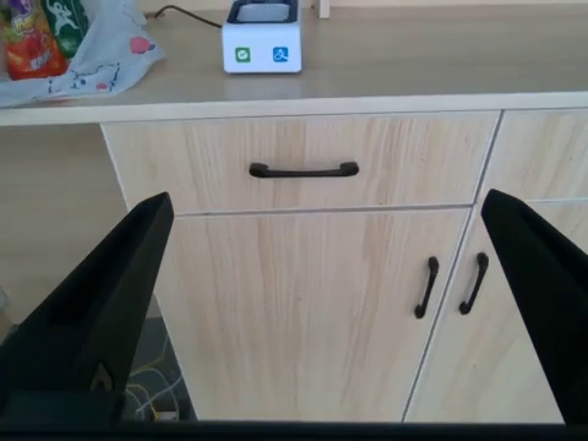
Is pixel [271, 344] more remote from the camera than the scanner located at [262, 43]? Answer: yes
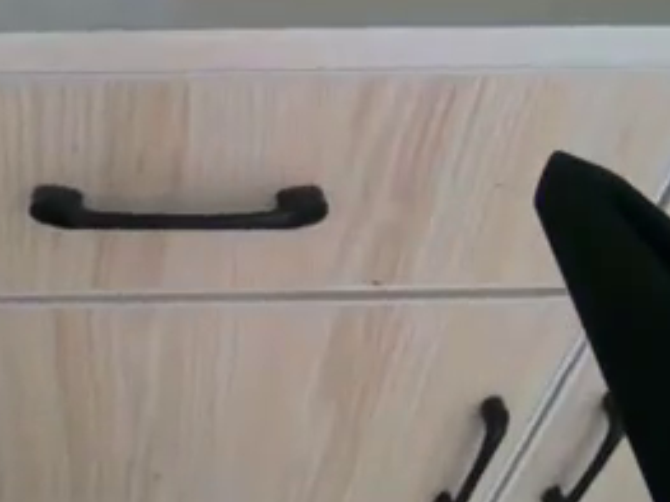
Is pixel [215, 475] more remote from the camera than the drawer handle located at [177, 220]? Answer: yes
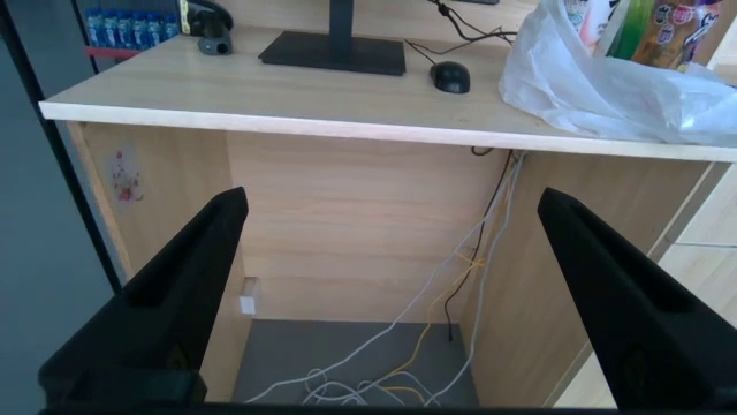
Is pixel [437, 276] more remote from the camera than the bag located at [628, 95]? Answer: yes
